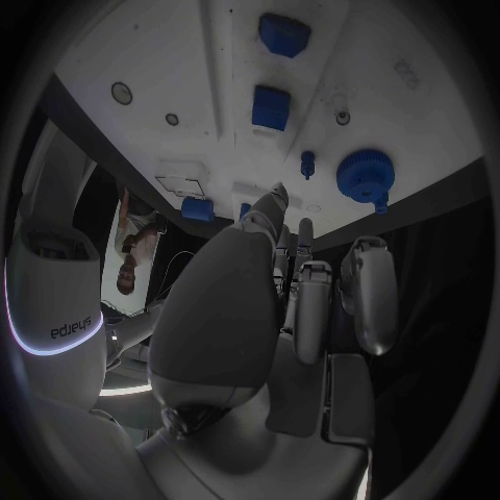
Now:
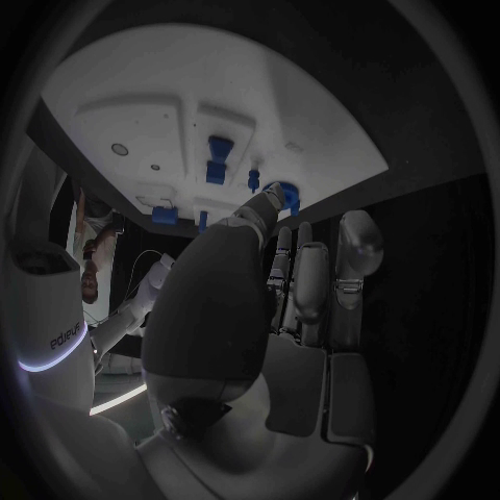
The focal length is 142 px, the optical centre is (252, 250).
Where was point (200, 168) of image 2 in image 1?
[242, 113]
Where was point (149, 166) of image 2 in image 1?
[163, 117]
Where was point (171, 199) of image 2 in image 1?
[201, 182]
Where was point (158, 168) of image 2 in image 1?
[177, 120]
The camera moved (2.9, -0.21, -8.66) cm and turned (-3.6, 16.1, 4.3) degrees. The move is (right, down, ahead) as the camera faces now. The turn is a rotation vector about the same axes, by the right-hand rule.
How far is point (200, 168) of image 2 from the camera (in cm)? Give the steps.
Match in image 1: (242, 113)
Lens distortion: too large to triangulate
Depth ~ 16.3 cm
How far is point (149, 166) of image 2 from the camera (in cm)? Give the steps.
Match in image 1: (163, 117)
Lens distortion: too large to triangulate
Depth ~ 14.8 cm
